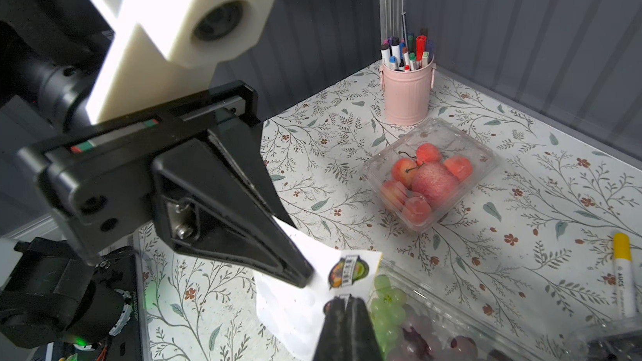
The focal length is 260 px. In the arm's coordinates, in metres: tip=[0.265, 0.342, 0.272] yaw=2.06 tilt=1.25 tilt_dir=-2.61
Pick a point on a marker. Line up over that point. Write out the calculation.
Marker: at (622, 247)
Going straight down, the gripper lands at: (352, 314)
Offset right in the picture ~ 0.314 m
Offset up in the picture ~ 0.136 m
Picture right, in the arm's axes = (cos(yaw), sin(yaw)) = (cos(2.06), sin(2.06)) = (-0.470, 0.883)
Picture up, in the arm's axes = (-sin(yaw), cos(yaw)) = (-0.883, -0.470)
Move = offset right * picture right + offset up * picture up = 0.314 * (-0.470, 0.883) + 0.136 * (-0.883, -0.470) = (-0.268, 0.213) m
New position = tip + move = (0.265, 0.342) + (-0.268, 0.213) = (-0.003, 0.555) m
Distance to move = sqrt((-0.268)**2 + 0.213**2) = 0.342 m
Already lined up (within 0.02 m)? 0.342 >= 0.02, so no
